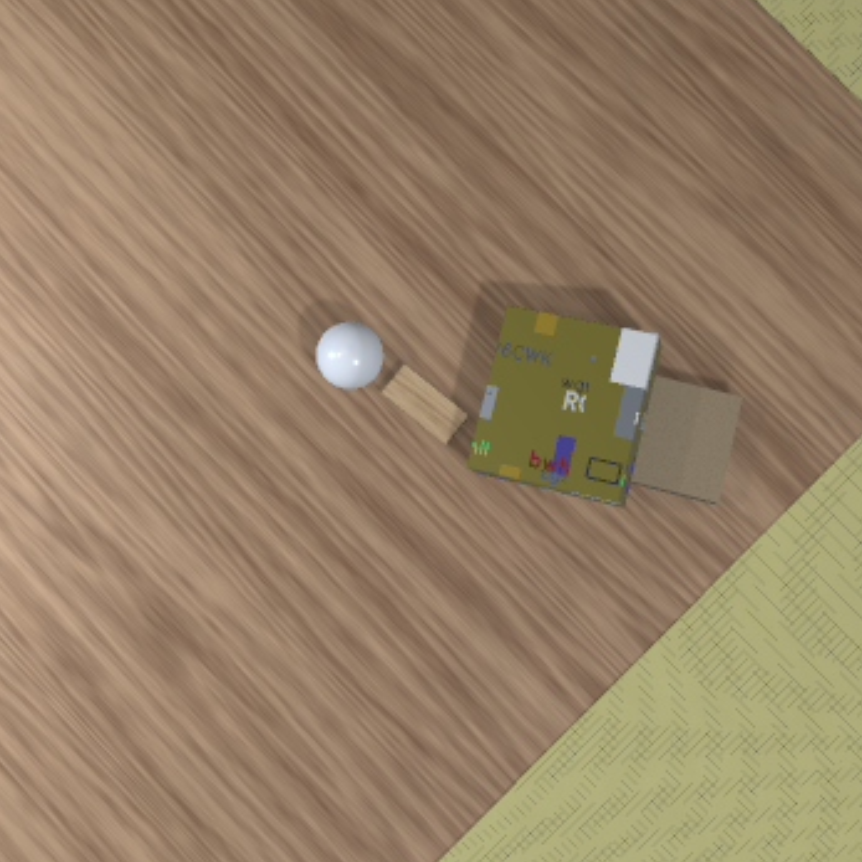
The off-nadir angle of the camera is 5 deg.
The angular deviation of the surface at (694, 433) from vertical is 90 deg.
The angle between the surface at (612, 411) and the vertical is 75 deg.
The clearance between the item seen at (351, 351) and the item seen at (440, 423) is 0.4 in.
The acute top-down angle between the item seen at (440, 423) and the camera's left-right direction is 39 deg.
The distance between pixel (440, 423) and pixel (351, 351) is 3.1 in.
